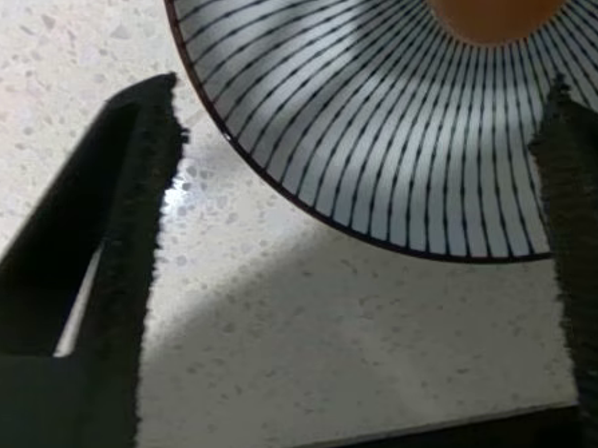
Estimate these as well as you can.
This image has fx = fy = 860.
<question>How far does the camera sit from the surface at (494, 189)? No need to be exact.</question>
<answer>The camera is 27 centimetres from the surface at (494, 189).</answer>
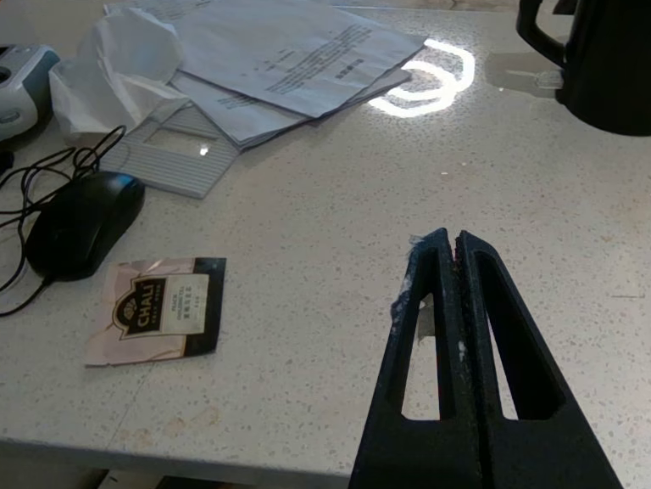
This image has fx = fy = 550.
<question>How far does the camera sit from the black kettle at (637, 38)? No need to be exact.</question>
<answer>The camera is 45 centimetres from the black kettle at (637, 38).</answer>
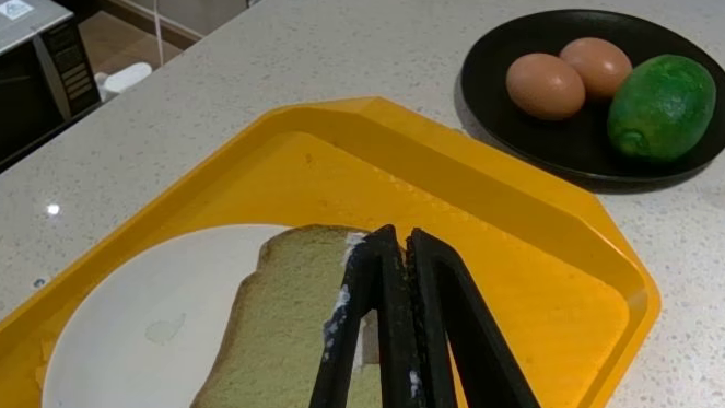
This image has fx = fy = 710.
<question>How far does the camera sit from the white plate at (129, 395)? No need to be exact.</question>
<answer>The camera is 37 centimetres from the white plate at (129, 395).</answer>
